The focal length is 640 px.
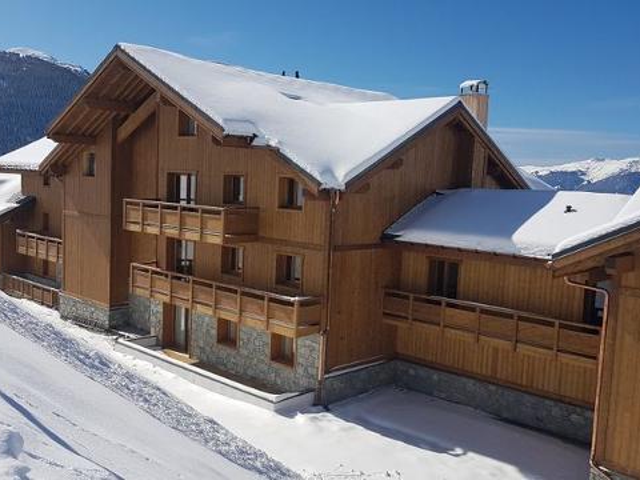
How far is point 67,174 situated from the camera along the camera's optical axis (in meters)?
25.7

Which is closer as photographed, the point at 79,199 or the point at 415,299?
the point at 415,299

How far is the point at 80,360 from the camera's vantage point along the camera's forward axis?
9993 mm

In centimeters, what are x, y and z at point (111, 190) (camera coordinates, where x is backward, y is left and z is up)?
(-2355, 773, 185)

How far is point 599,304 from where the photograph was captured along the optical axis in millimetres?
15426

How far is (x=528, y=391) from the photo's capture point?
16.5m

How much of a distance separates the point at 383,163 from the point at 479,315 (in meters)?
4.69

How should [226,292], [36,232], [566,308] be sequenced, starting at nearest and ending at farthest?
[566,308] < [226,292] < [36,232]

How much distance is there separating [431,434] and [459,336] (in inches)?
103

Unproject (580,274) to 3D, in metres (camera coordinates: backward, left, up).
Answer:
(-12.39, -5.01, -0.65)

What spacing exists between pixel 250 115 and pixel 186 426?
35.5 feet

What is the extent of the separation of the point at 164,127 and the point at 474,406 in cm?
1307

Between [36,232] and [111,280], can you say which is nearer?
[111,280]

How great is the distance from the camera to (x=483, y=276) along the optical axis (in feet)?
55.7

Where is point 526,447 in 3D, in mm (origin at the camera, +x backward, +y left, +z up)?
(-15125, -4839, -4872)

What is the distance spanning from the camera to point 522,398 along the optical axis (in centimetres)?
1654

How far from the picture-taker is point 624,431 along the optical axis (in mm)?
12197

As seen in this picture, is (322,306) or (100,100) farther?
(100,100)

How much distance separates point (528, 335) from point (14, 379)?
12.2 meters

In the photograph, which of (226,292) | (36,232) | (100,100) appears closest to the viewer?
(226,292)

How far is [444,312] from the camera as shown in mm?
16971

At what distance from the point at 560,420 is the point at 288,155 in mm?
9518

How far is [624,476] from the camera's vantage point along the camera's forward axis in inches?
481
